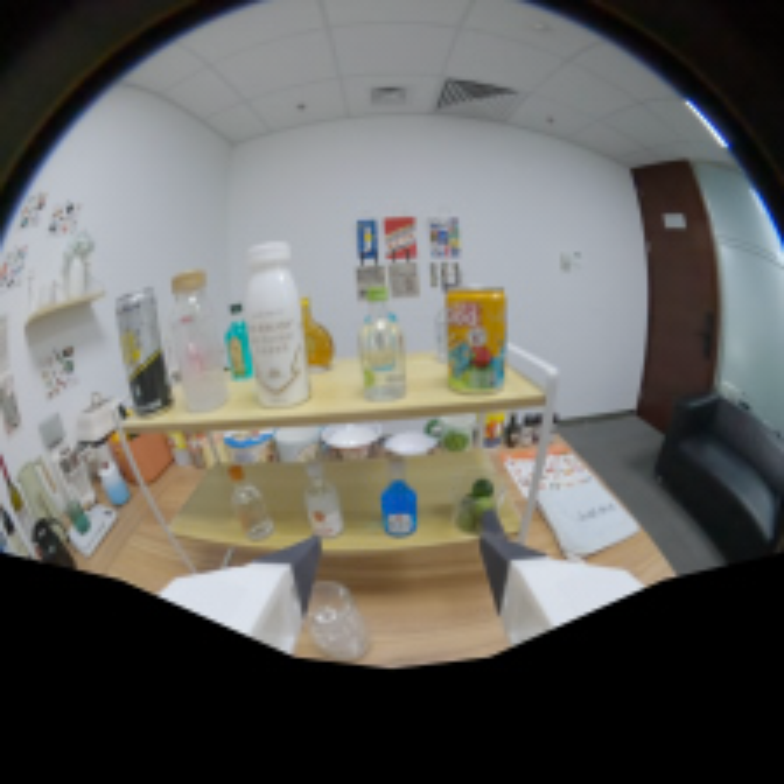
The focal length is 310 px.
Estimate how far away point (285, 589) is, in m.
0.082
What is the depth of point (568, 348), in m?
2.135
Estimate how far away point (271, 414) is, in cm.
25.7
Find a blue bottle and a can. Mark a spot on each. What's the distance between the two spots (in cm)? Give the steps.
Blue bottle: at (397, 502), depth ≈ 31.1 cm
Can: at (474, 313), depth ≈ 23.8 cm
Difference across the image ≈ 19.1 cm
Depth difference = 31.1 − 23.8 = 7.3 cm
Total distance = √(difference across the image² + depth difference²) = √(19.1² + 7.3²) = 20.4 cm
